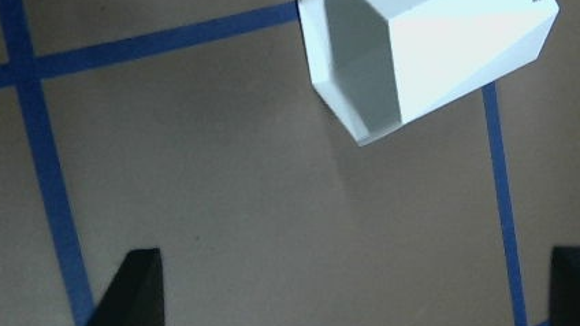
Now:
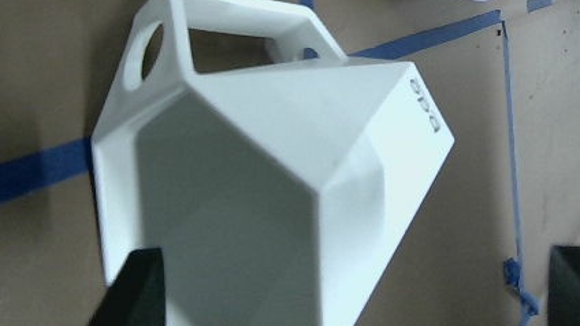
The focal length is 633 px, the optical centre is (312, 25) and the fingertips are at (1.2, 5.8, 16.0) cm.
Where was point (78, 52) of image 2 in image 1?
out of view
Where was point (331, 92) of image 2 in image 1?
out of view
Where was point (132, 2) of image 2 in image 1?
out of view
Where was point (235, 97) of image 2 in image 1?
out of view
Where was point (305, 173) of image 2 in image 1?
[383, 12]
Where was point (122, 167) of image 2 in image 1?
[316, 17]
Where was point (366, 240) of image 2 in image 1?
[437, 57]
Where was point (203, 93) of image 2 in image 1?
out of view
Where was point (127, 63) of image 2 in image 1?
out of view
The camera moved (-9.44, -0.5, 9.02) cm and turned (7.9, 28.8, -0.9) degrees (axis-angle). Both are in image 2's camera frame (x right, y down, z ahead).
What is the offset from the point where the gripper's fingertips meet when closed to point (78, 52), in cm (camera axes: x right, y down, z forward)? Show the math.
In image 1: out of view, so can't triangulate
Depth by eye ≈ 17.8 cm
Right of the camera = (x − centre x) × depth / focal length = (78 − 312) × 17.8 / 633 = -6.6 cm
Down from the camera = (y − centre y) × depth / focal length = (52 − 25) × 17.8 / 633 = 0.8 cm
From the fingertips = (right, down, depth) − fingertips = (-6.6, 0.8, 17.8) − (1.2, 5.8, 16.0) = (-7.8, -5.0, 1.8) cm
Between the fingers? no
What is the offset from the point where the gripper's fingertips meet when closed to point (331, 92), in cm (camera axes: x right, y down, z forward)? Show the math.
In image 1: out of view, so can't triangulate
Depth by eye ≈ 18.4 cm
Right of the camera = (x − centre x) × depth / focal length = (331 − 312) × 18.4 / 633 = 0.6 cm
Down from the camera = (y − centre y) × depth / focal length = (92 − 25) × 18.4 / 633 = 1.9 cm
From the fingertips = (right, down, depth) − fingertips = (0.6, 1.9, 18.4) − (1.2, 5.8, 16.0) = (-0.6, -3.9, 2.4) cm
Between the fingers? no
